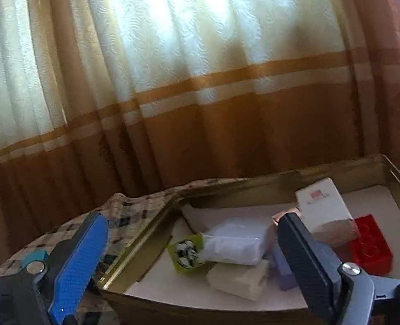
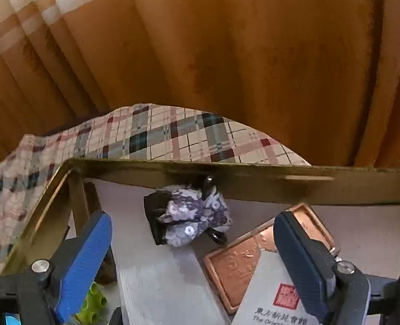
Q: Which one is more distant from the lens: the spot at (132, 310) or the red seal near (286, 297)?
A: spot at (132, 310)
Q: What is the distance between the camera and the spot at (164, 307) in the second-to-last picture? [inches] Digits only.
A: 6.4
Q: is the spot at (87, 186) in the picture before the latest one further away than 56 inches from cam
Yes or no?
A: no
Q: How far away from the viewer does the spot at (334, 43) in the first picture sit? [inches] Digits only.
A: 16.8
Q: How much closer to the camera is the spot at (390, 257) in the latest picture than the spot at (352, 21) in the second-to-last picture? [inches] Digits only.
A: 9.8
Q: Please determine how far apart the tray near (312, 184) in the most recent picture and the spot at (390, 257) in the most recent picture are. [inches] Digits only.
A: 3.0
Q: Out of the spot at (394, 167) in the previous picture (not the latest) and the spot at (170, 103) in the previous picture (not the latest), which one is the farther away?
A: spot at (170, 103) in the previous picture (not the latest)
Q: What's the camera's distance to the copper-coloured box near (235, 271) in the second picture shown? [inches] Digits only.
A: 5.5
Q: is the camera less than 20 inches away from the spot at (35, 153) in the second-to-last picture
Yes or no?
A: no
